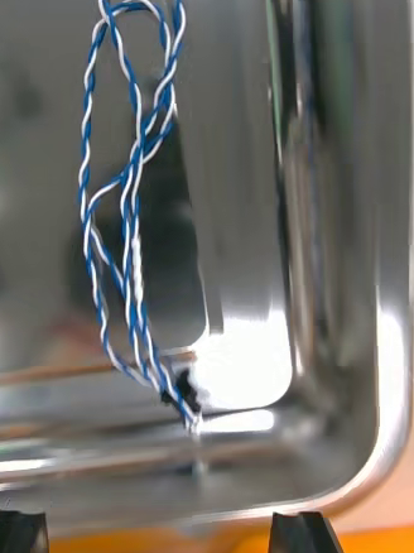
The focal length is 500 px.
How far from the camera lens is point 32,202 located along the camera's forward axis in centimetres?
15.7

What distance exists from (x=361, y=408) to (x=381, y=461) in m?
0.017

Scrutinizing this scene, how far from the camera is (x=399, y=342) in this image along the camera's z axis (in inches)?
5.84

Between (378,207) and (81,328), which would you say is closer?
(378,207)

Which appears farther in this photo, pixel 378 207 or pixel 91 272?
pixel 91 272

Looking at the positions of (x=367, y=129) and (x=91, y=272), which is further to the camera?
(x=91, y=272)

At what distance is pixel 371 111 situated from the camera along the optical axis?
0.130 m

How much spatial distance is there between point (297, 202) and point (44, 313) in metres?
0.092

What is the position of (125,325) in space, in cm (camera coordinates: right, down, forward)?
(-2.8, 1.7, 17.2)

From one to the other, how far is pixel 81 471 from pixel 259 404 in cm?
7.0

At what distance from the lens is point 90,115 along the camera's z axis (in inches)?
5.92

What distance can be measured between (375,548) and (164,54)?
0.647 feet

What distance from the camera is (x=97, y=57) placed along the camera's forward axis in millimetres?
146

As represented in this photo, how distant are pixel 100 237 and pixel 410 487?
15.7 cm

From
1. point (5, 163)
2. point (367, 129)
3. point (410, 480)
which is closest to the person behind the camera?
point (367, 129)

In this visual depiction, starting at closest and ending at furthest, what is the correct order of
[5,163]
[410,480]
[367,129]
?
[367,129], [5,163], [410,480]

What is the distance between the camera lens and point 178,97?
0.152m

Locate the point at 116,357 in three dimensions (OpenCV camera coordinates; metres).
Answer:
(-0.032, 0.029, 0.175)

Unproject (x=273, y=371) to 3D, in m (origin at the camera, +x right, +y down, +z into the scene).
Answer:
(0.024, 0.034, 0.182)

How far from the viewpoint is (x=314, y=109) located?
0.148 m

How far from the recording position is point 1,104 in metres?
0.147

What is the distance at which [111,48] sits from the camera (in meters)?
0.146

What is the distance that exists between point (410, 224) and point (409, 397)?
0.053m
